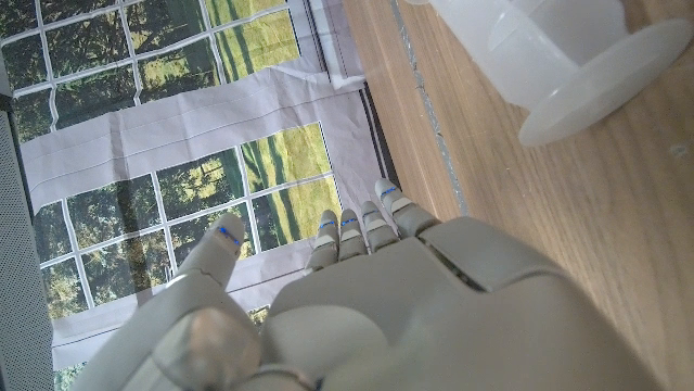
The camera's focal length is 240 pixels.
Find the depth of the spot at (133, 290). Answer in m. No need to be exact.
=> 0.52
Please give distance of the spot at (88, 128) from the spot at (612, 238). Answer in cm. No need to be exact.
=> 85
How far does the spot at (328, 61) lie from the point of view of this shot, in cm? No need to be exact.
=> 57
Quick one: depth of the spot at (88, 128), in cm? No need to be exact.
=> 55
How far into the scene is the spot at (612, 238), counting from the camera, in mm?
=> 130
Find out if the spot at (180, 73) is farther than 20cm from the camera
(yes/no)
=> Yes.
